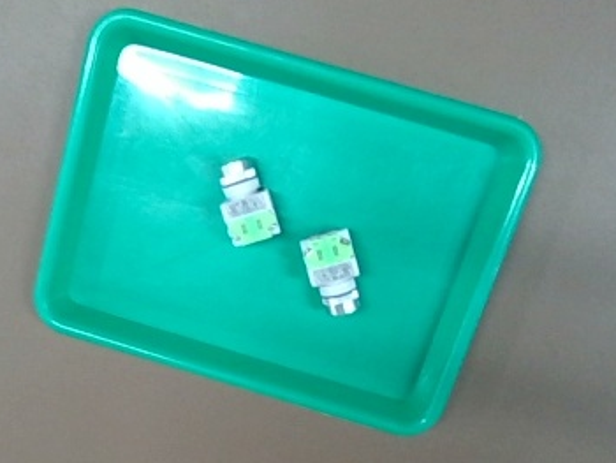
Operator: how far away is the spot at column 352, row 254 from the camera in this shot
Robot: Roughly 52.1 cm
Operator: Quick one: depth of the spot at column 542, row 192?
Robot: Roughly 55.0 cm
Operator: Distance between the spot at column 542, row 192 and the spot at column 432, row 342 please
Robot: Roughly 14.1 cm
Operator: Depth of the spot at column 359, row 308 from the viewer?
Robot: Roughly 55.7 cm
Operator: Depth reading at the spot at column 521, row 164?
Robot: Roughly 52.3 cm
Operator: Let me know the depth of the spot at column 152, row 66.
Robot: Roughly 52.6 cm
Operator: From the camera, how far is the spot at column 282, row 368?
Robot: Roughly 55.8 cm
